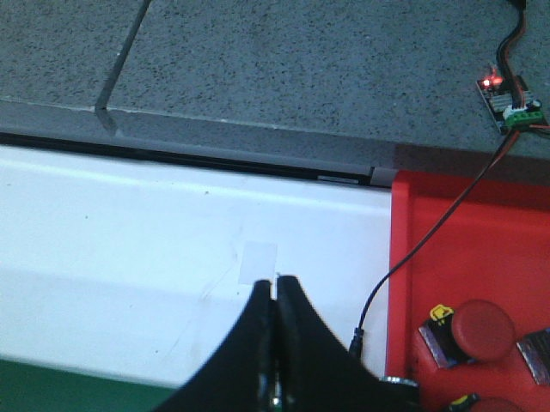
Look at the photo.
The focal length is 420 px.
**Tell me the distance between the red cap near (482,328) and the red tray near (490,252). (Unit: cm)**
Around 12 cm.

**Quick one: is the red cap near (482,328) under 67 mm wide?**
yes

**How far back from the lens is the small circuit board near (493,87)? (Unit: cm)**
Its depth is about 32 cm.

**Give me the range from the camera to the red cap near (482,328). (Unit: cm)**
Maybe 26 cm.

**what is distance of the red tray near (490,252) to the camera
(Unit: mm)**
358 mm, roughly.

